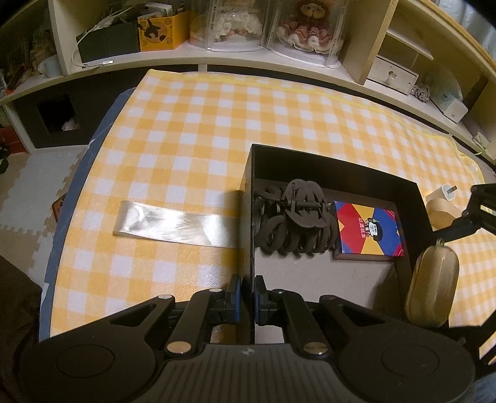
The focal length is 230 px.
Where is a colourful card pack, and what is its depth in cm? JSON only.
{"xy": [369, 235], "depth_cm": 22.3}
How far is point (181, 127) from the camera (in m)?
0.259
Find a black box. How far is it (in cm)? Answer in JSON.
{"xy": [345, 181], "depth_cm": 21.9}
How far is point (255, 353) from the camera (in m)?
0.058
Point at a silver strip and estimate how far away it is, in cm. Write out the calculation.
Location: (138, 220)
Opposite edges: (174, 242), (179, 210)
Apparent span = √((179 - 174)² + (242 - 210)²) = 32 px
Real span ≈ 3.0 cm
Depth = focal length × real span / apparent span = 230 × 3.0 / 32 = 21.6 cm
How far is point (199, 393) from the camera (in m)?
0.043
